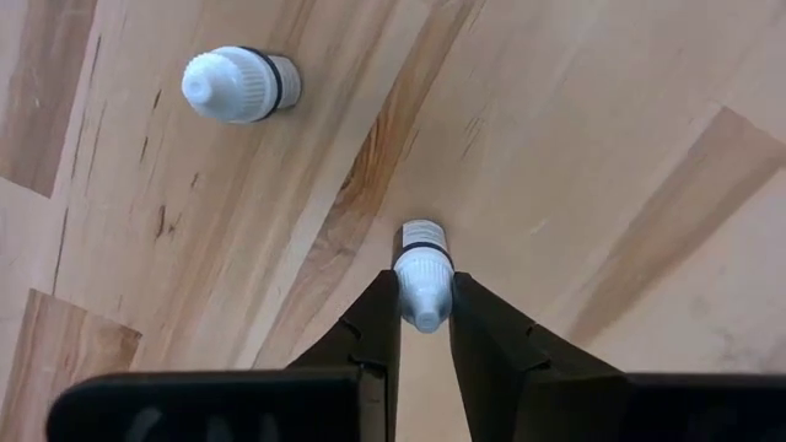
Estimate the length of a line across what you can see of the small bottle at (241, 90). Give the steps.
Actual size ~ 1.8 cm
Edges: (241, 47), (241, 123)
Size in pixels = 123 - 47 = 76 px
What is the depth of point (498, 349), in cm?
6.6
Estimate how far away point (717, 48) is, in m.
0.120
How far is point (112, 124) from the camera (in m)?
0.128
